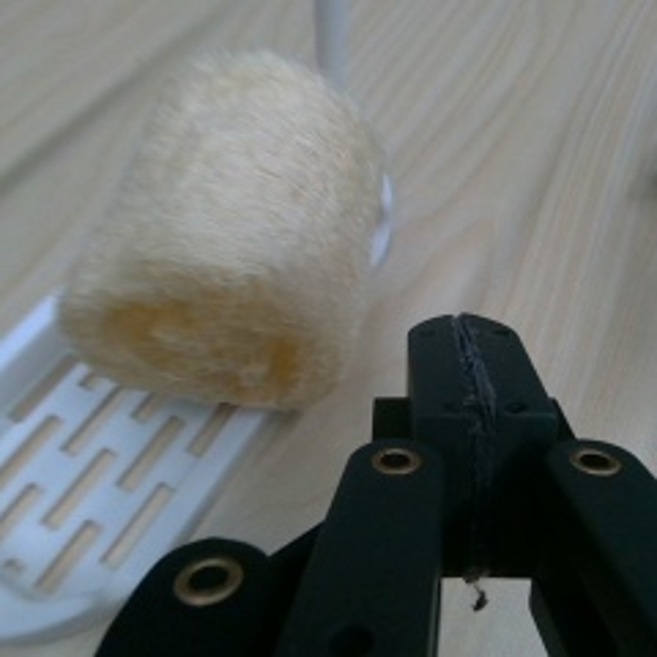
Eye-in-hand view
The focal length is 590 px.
Q1. Is the white slotted tray or the pale loofah sponge the nearer one?
A1. The pale loofah sponge

Q2. Measure longest side of the pale loofah sponge. I need it in meters. Round it.
A2. 0.08 m

Q3. Before I do anything, I need to know how wide the pale loofah sponge is. I need it in meters. Round it.
A3. 0.06 m

Q4. Based on this photo, what's the distance between the white slotted tray seen at [47, 480] and the pale loofah sponge seen at [214, 299] (meters)? Round it.
A4. 0.07 m

